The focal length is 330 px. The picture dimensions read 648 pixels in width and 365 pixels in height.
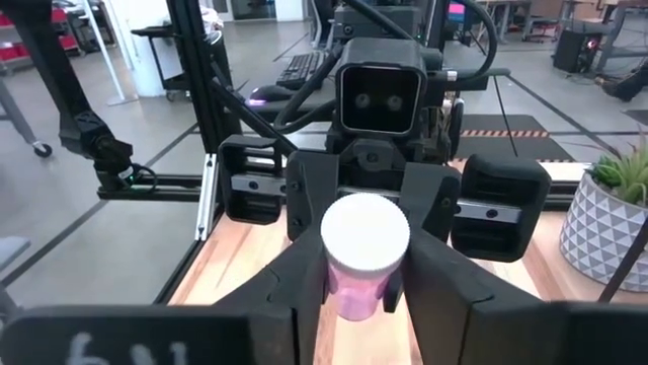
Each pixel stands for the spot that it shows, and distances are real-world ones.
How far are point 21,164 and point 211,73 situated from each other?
334.9cm

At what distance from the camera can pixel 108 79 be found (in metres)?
4.836

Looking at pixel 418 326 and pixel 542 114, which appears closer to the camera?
pixel 418 326

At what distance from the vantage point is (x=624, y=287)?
0.424 metres

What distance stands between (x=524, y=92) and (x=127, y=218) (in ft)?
13.232

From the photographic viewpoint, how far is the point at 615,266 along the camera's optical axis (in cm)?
41.5

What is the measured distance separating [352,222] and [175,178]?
0.689 meters

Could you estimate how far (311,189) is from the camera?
17.1 cm

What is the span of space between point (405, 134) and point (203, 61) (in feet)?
1.388

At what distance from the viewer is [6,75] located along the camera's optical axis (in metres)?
4.461

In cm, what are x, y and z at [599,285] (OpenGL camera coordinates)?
(36.3, -13.6, -43.5)

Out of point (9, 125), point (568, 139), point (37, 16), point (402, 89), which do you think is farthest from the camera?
point (9, 125)

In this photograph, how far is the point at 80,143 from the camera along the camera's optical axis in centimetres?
60.9

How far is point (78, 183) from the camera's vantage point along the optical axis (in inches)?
97.68

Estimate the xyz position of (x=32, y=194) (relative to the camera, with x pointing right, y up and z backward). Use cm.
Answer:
(-217.4, -7.6, -237.9)

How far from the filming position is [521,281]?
1.469 feet

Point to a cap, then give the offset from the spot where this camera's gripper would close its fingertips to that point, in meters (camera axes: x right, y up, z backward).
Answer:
(366, 232), offset (0.000, 0.005, 0.015)

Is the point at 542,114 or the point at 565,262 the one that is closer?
the point at 565,262
